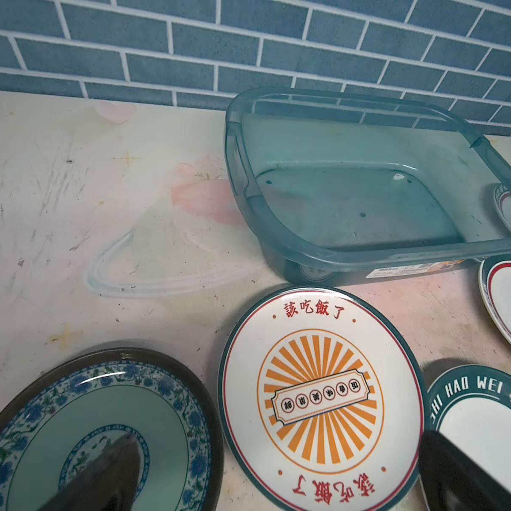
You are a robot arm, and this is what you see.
Prompt: To approach the floral plate at (122, 391), should a gripper at the image's centre head right or left in the picture? Answer in JSON.
Response: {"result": "left"}

Prompt: Which way should the floral plate at (122, 391) slide to get farther from the centre of the photo, left or right? Answer in JSON.
Response: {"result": "left"}

